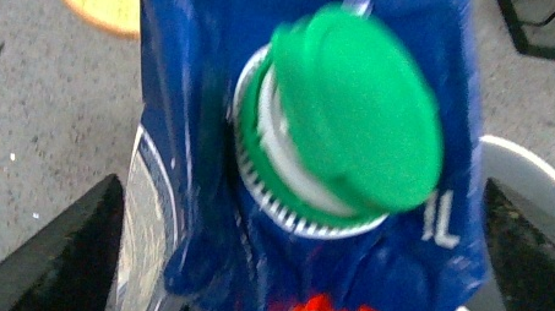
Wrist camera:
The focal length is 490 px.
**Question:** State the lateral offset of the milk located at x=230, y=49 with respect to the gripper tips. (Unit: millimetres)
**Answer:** left: 14 mm

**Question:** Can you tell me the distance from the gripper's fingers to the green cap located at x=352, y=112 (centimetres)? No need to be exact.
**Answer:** roughly 5 cm

